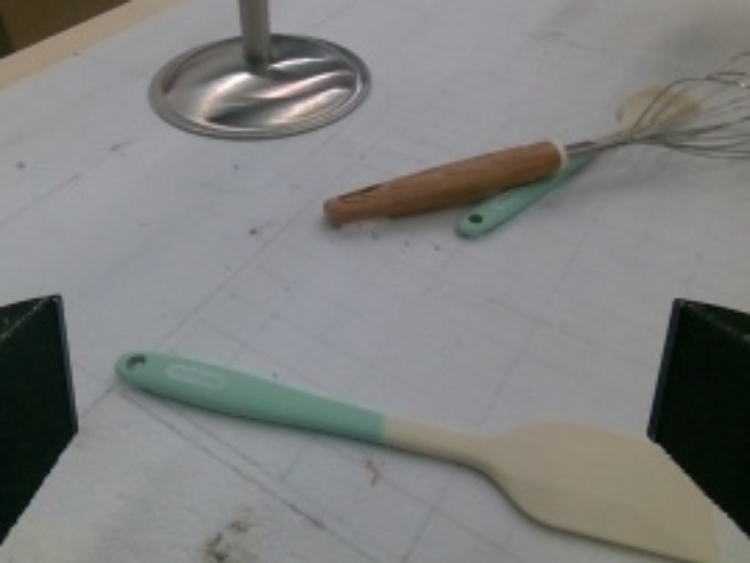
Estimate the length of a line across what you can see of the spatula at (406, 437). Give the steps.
Physical size ≈ 21.2 cm
Edge pixels: (115, 367), (709, 510)
Size in the image = √((709 - 115)² + (510 - 367)²) = 611 px
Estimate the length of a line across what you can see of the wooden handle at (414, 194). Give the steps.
Physical size ≈ 12.4 cm
Edge pixels: (326, 218), (563, 155)
Size in the image = √((563 - 326)² + (218 - 155)²) = 245 px
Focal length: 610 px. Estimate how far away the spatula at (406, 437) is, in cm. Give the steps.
Depth = focal length · physical size / size in the image = 610 · 21.2 / 611 = 21.2 cm
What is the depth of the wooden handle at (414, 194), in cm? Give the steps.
Depth = focal length · physical size / size in the image = 610 · 12.4 / 245 = 30.9 cm
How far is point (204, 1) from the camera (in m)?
0.52
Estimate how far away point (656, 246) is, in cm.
28.4
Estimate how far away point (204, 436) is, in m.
0.22
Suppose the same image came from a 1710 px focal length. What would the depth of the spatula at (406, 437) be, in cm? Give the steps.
Depth = focal length · physical size / size in the image = 1710 · 21.2 / 611 = 59.3 cm
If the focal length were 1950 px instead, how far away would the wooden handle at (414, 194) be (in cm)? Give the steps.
Depth = focal length · physical size / size in the image = 1950 · 12.4 / 245 = 98.7 cm
